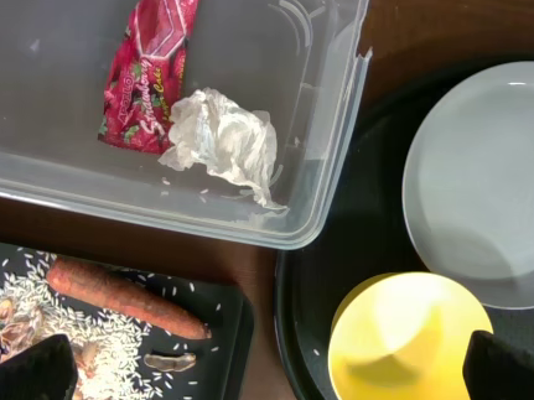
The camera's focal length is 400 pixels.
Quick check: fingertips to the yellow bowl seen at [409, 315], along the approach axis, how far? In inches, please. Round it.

The axial distance from the jaws to the yellow bowl seen at [409, 315] is 7 inches.

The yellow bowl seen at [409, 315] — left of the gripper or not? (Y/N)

N

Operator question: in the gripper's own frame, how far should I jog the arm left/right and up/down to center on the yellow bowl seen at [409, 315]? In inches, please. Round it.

The in-plane displacement from the gripper axis to the yellow bowl seen at [409, 315] amounts to 4 inches to the right and 6 inches down.

